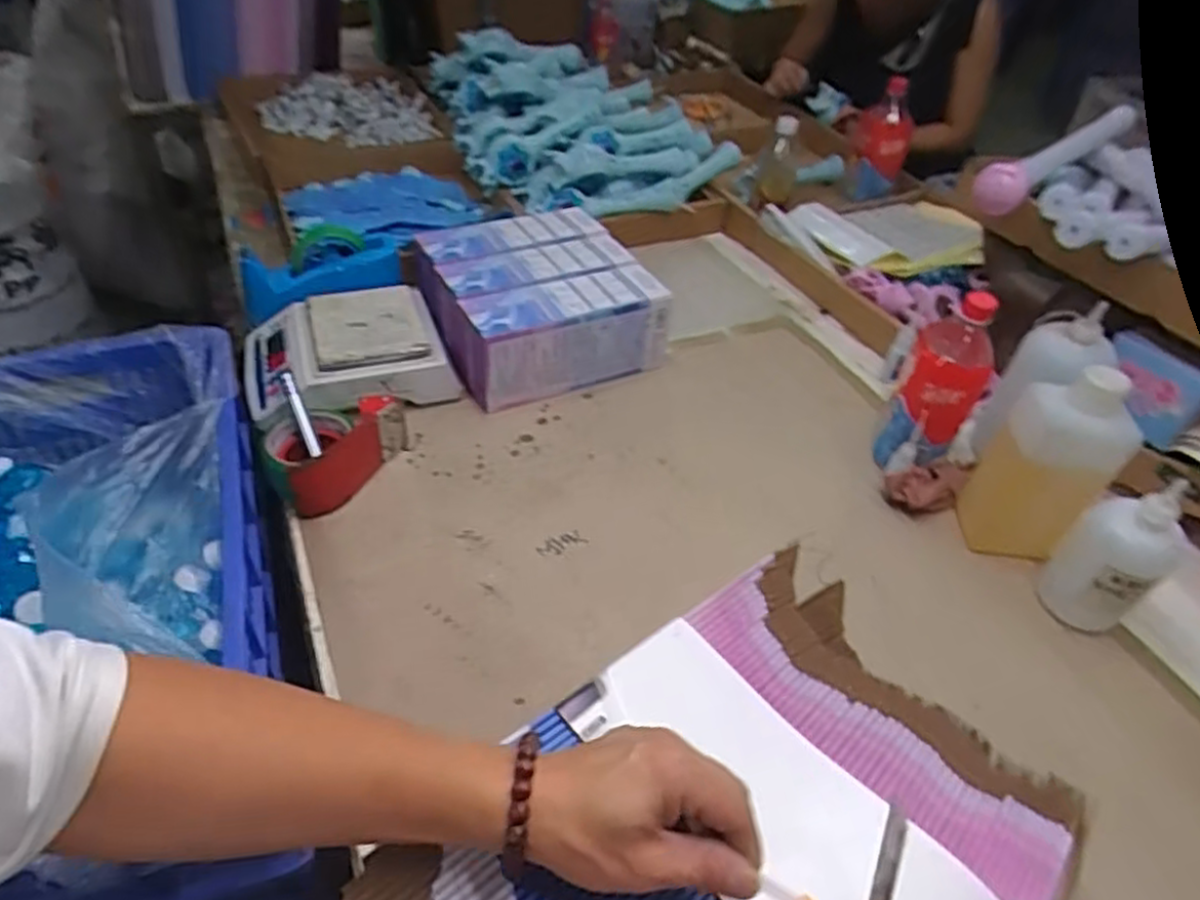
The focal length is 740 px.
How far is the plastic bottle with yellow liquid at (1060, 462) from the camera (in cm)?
74.0
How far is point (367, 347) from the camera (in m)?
0.854
